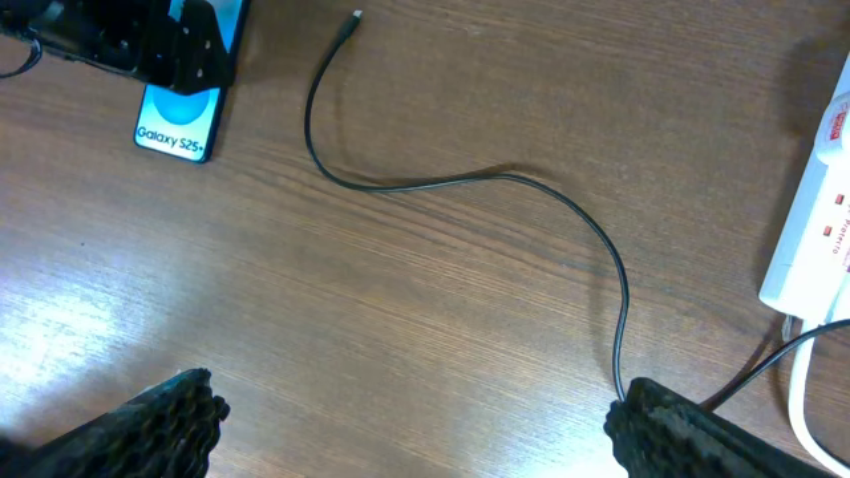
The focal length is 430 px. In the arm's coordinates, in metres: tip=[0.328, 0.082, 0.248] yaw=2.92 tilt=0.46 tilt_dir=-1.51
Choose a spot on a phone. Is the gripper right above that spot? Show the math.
Phone: at (178, 118)
Where the gripper would land: (465, 285)
Gap right in the picture ≈ -0.251 m
Gap up in the picture ≈ 0.142 m
Picture right, in the arm's axes = (cos(yaw), sin(yaw)) = (cos(2.92), sin(2.92)) = (-0.976, 0.220)
Picture up, in the arm's axes = (-sin(yaw), cos(yaw)) = (-0.220, -0.976)
Move = gap right × picture right + gap up × picture up = -0.251 × (-0.976, 0.220) + 0.142 × (-0.220, -0.976) = (0.214, -0.194) m
New position = tip + move = (0.328, 0.082) + (0.214, -0.194) = (0.542, -0.112) m
Distance to move = √(0.214² + (-0.194)²) = 0.289 m
Lined up (within 0.02 m)? 0.289 ≥ 0.02, so no
